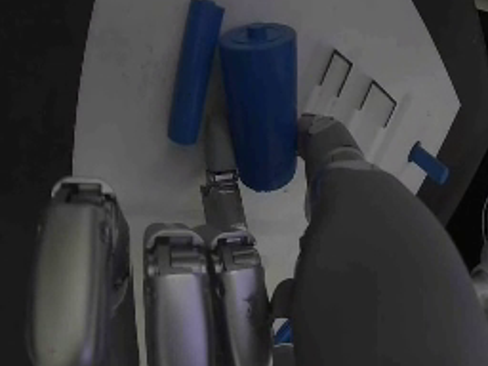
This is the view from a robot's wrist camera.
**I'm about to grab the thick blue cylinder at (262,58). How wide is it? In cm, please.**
Approx. 3.0 cm

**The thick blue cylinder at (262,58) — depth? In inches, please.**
Approx. 3.7 in

